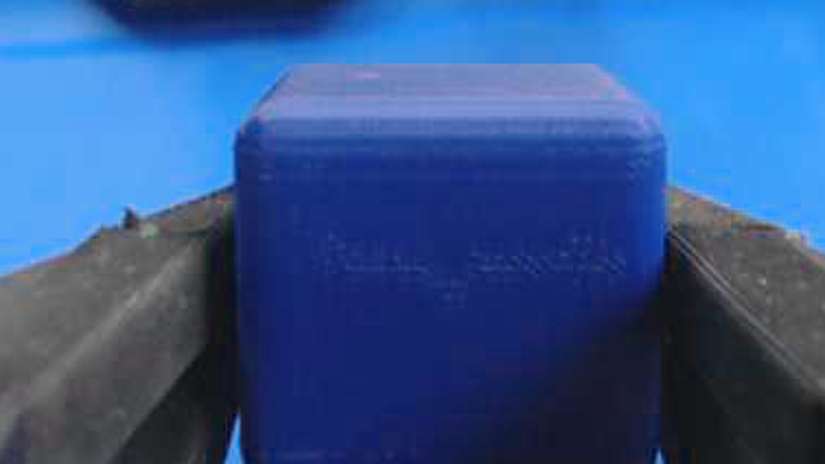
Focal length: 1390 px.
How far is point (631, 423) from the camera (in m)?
0.14
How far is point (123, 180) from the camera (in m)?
0.53
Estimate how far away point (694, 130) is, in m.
0.55
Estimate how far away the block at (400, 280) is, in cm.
13.8
